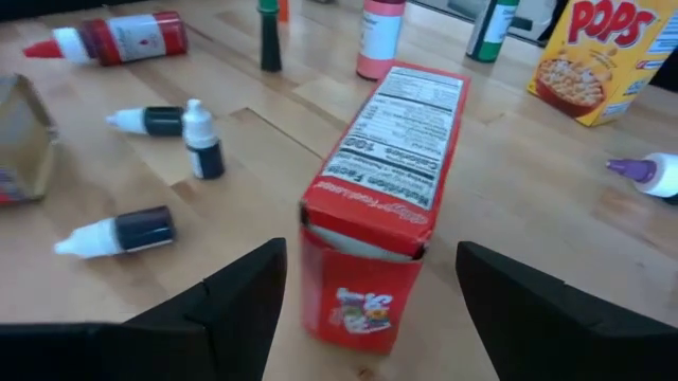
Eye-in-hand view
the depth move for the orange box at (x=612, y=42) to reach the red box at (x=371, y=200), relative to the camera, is closer
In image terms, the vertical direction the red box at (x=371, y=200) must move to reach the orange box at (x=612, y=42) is up.
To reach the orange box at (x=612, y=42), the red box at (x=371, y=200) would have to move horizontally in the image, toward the right.
